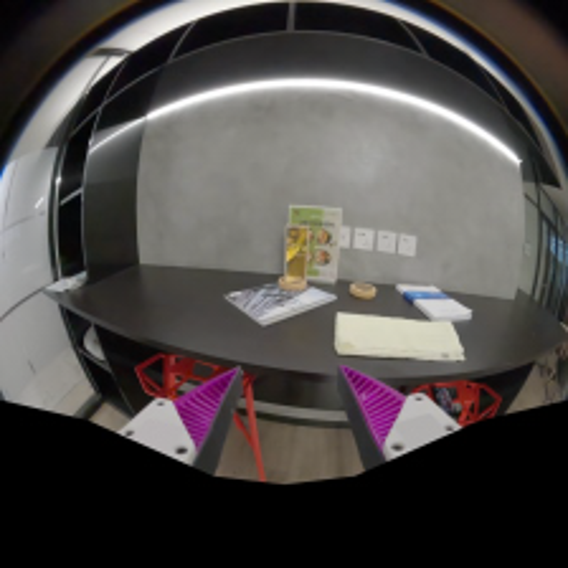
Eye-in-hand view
[request] Camera distance of the dark table near (x=178, y=310)? (Unit: meters)
[reply] 0.618 m
[request] At which pixel can you see a pale yellow folded towel, and how far away, in meters?
[reply] (x=399, y=335), 0.500 m
[request] Camera distance of point (x=303, y=447)? (Unit: meters)
[reply] 1.081 m
[request] What's the z-distance of point (x=155, y=178) from the camera? (Unit: meters)
[reply] 0.957 m
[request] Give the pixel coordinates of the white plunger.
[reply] no white plunger visible
